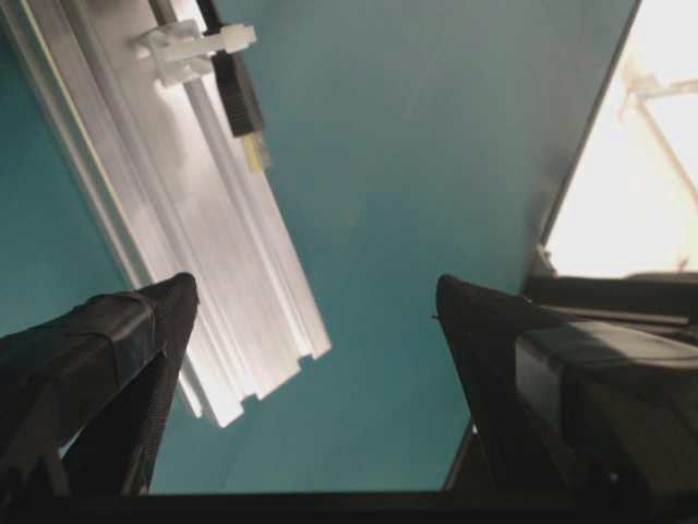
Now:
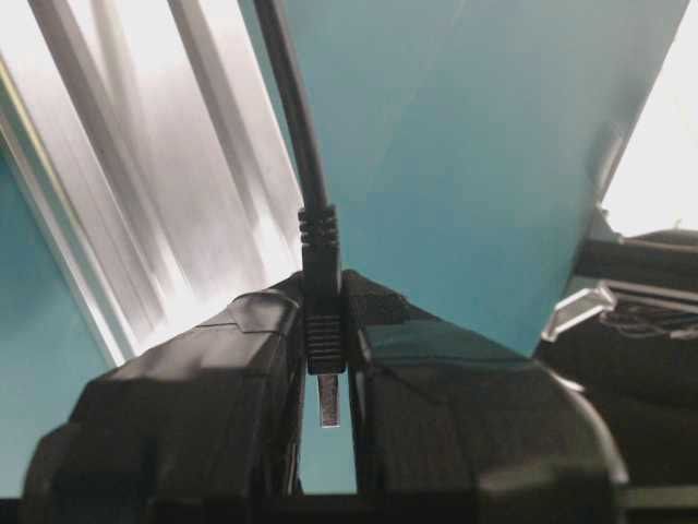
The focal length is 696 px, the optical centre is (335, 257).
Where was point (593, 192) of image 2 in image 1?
[534, 239]
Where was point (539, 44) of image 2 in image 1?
[474, 130]
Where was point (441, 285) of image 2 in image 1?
[409, 314]
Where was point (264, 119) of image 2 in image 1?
[266, 201]
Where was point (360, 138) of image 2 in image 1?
[337, 209]
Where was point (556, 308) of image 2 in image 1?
hidden
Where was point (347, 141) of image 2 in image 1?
[328, 212]
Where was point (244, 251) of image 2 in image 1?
[257, 288]
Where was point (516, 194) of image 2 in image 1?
[465, 244]
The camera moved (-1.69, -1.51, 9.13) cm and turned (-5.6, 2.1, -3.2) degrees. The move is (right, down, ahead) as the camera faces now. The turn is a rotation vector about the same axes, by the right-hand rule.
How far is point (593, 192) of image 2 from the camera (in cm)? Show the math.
Match in image 1: (534, 239)
Lens distortion: small
With the camera's turn undone = (534, 239) rotated by (5.6, -2.1, 3.2) degrees = (510, 182)
Shift in x = 510 - 593 = -83 px
Pixels from centre = 510 - 335 = 175 px
Depth = (focal length × move right - pixels from centre × move ahead) / shift = (696 × (-1.69) - 175 × 9.13) / (-83) = (-1176.24 - 1597.75) / (-83) = -2773.99 / (-83) = 33.4 cm
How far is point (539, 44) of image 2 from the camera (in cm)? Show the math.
Match in image 1: (474, 130)
Lens distortion: small
With the camera's turn undone = (474, 130) rotated by (5.6, -2.1, 3.2) degrees = (459, 67)
Shift in x = 459 - 539 = -80 px
Pixels from centre = 459 - 335 = 124 px
Depth = (focal length × move right - pixels from centre × move ahead) / shift = (696 × (-1.69) - 124 × 9.13) / (-80) = (-1176.24 - 1132.12) / (-80) = -2308.36 / (-80) = 28.9 cm
